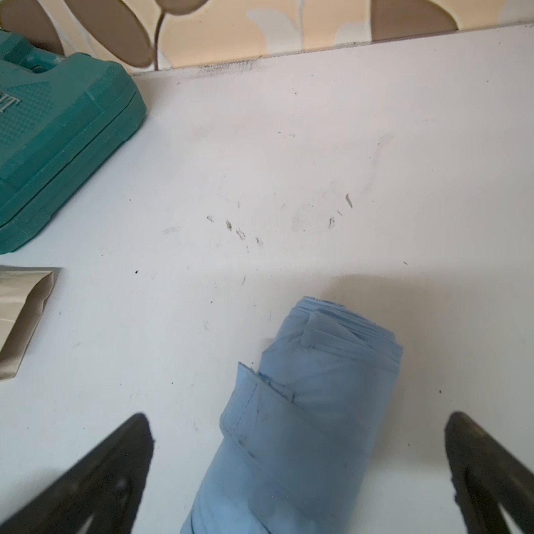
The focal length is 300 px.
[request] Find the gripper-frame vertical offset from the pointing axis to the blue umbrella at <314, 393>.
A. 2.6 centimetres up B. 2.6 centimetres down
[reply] B
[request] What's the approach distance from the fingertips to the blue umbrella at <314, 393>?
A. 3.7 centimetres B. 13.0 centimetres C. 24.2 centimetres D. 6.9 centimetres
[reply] A
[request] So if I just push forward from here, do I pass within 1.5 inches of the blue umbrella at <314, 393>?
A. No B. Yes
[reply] B
